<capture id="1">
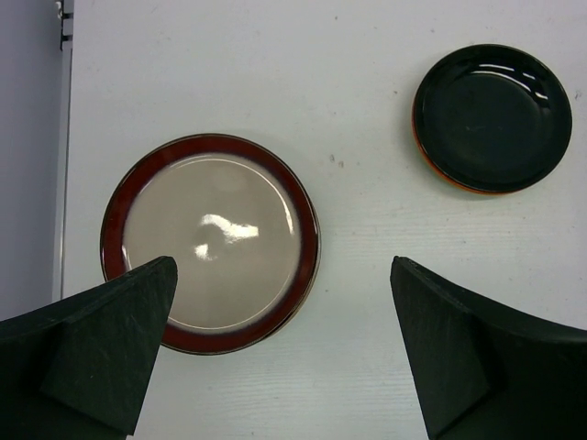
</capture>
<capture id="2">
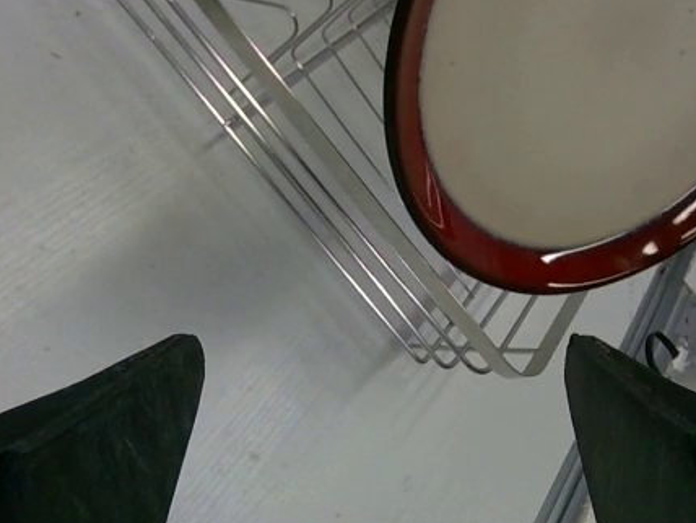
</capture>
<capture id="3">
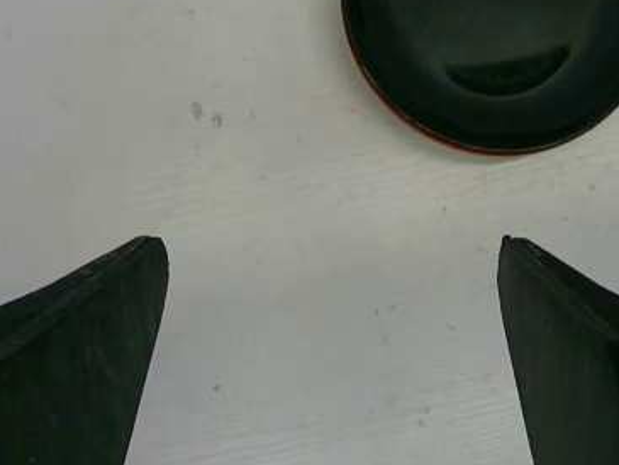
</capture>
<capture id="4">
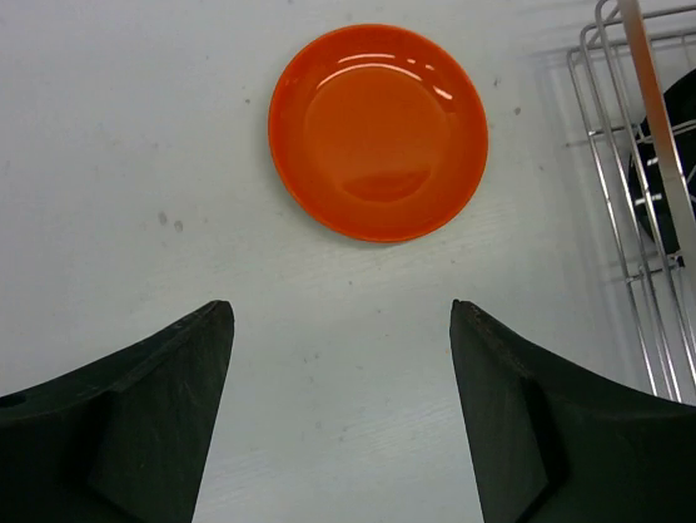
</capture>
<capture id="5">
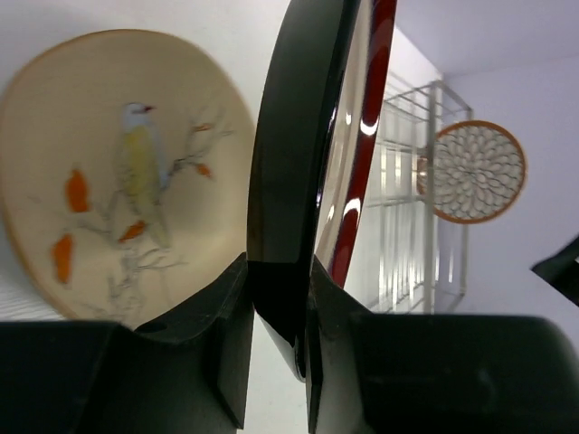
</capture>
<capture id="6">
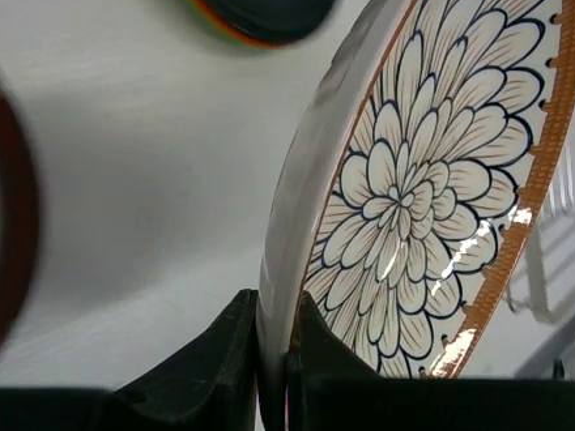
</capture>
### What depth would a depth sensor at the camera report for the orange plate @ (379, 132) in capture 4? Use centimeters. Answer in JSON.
{"answer_cm": 34.5}

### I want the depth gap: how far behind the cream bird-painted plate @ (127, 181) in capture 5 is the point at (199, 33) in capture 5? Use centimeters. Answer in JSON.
{"answer_cm": 5.7}

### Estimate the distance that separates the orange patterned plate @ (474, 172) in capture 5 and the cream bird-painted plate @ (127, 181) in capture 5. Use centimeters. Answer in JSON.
{"answer_cm": 55.0}

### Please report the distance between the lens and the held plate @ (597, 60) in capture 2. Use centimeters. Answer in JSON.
{"answer_cm": 22.4}

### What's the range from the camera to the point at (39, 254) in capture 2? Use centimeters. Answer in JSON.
{"answer_cm": 32.5}

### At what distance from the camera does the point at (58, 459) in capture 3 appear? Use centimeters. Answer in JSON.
{"answer_cm": 10.4}

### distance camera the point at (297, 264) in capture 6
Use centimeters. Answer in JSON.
{"answer_cm": 10.2}

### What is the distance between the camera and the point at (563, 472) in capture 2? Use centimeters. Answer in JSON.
{"answer_cm": 49.7}

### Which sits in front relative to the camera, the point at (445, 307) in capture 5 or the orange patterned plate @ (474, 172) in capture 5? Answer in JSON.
{"answer": "orange patterned plate @ (474, 172) in capture 5"}

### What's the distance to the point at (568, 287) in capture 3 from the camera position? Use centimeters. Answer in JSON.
{"answer_cm": 10.7}

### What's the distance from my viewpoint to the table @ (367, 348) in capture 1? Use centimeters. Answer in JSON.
{"answer_cm": 35.2}

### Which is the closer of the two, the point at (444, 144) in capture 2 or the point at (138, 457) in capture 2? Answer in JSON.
{"answer": "point at (138, 457) in capture 2"}

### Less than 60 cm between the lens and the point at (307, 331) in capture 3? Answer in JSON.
{"answer": true}

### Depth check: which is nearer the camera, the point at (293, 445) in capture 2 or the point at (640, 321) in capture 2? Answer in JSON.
{"answer": "point at (293, 445) in capture 2"}

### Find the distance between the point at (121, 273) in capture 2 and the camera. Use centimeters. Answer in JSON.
{"answer_cm": 34.4}

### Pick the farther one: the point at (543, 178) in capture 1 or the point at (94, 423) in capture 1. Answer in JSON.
{"answer": "point at (543, 178) in capture 1"}

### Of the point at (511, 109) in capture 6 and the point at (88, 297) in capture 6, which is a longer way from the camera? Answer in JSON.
{"answer": "point at (88, 297) in capture 6"}

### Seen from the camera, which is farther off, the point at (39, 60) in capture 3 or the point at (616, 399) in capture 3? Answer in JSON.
{"answer": "point at (39, 60) in capture 3"}

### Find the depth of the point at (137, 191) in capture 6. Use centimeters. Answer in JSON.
{"answer_cm": 29.9}

